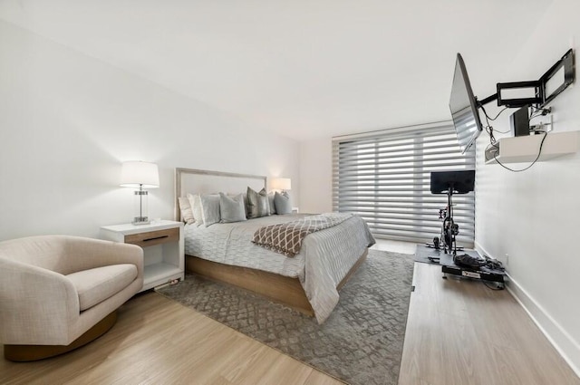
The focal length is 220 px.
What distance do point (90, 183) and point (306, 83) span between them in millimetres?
2727

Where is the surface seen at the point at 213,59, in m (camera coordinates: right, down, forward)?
(-0.82, -1.43, 2.32)

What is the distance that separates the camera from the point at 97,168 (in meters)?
2.33

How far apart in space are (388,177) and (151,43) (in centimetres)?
458

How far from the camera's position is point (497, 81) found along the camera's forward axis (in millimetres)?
2699

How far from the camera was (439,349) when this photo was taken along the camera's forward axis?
1.47 meters

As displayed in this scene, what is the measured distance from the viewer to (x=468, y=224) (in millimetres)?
4102

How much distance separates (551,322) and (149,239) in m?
3.49

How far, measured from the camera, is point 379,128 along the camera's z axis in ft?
15.4

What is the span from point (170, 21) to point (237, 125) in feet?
7.43

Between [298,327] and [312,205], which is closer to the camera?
[298,327]

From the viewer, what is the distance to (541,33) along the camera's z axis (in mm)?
1805

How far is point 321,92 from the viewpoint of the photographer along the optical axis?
3.07m

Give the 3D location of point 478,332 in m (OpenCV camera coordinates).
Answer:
(1.44, 1.07, 1.64)

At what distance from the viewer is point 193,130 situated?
3293 mm

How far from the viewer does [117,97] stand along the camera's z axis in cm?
248

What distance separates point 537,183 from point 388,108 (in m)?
2.31

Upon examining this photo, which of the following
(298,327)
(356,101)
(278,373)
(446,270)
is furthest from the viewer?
(356,101)

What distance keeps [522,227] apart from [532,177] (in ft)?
1.67

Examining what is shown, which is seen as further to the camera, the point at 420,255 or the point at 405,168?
the point at 405,168

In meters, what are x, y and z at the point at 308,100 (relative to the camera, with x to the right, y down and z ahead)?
(0.28, -1.42, 3.31)

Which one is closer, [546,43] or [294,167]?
[546,43]

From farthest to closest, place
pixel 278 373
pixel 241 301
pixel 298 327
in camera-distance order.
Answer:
1. pixel 241 301
2. pixel 298 327
3. pixel 278 373
